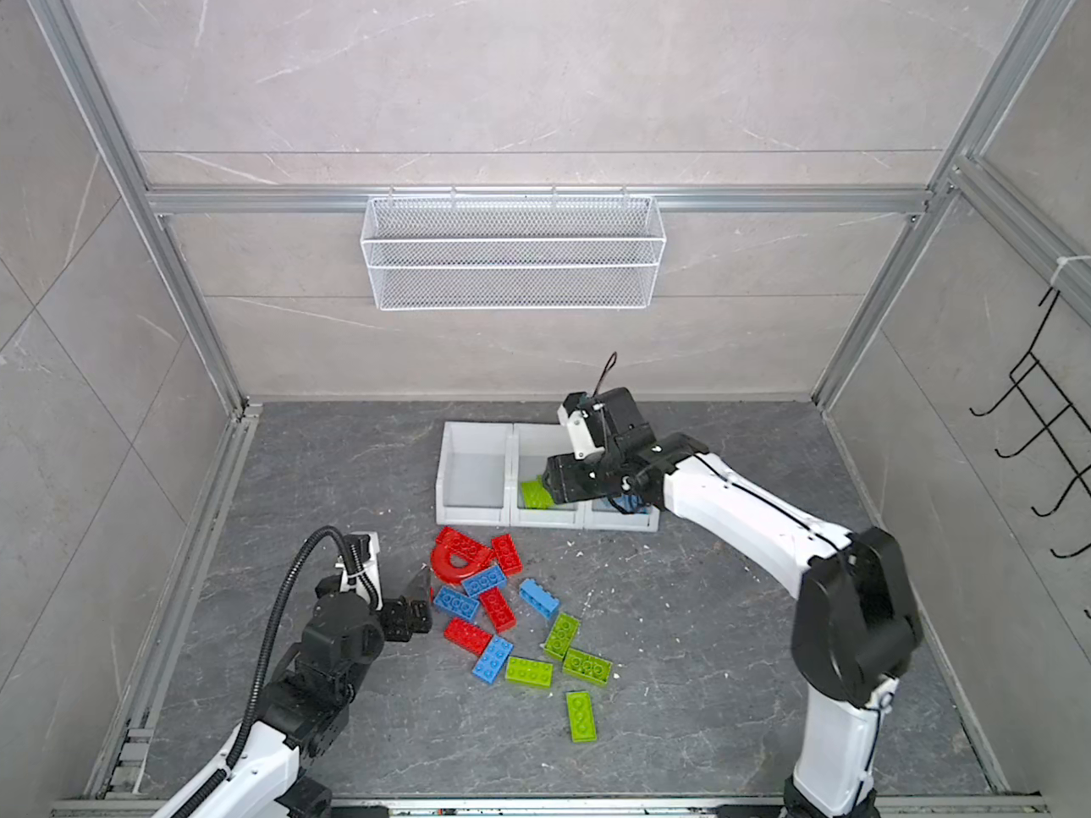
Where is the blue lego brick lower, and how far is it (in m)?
(489, 662), 0.881 m
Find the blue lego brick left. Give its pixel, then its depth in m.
(456, 604), 0.933 m
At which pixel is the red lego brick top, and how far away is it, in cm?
(504, 546), 99.9 cm
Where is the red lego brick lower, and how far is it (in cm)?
(468, 635), 90.1 cm
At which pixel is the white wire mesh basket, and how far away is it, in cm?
(610, 262), 89.7 cm
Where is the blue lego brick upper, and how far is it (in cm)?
(490, 578), 95.8 cm
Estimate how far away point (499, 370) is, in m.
1.22
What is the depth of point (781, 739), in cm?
83.2
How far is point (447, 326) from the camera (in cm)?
114.8
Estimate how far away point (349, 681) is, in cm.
65.1
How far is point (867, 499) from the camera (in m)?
1.14
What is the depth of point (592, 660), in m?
0.88
